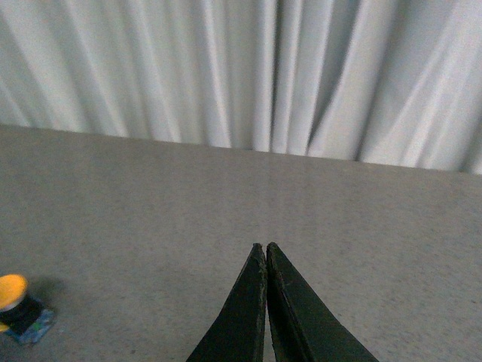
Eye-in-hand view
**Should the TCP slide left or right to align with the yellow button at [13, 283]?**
Pretty sure it's left.

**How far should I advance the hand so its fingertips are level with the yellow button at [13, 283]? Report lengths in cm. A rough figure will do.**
Looks like 12 cm.

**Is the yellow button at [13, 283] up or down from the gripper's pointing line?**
Move the gripper down.

